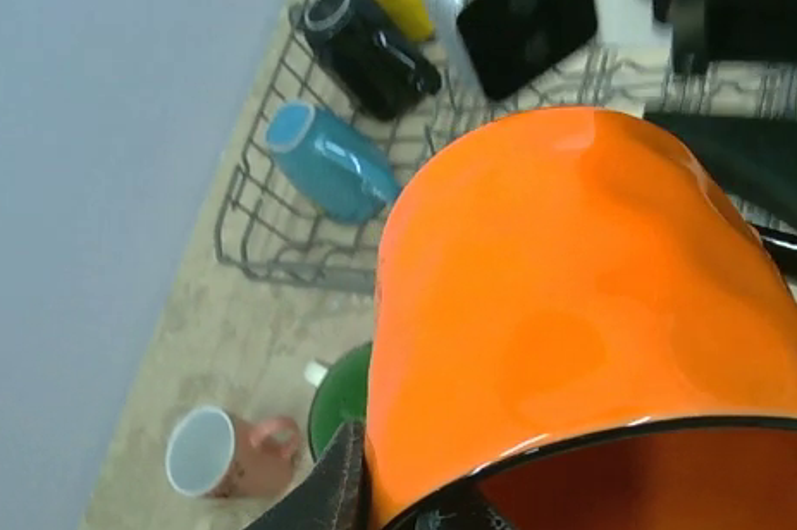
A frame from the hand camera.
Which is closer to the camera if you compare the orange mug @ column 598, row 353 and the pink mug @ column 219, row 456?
orange mug
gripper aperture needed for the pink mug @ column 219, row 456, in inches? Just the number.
2.4
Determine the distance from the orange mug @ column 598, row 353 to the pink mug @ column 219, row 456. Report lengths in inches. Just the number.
19.1
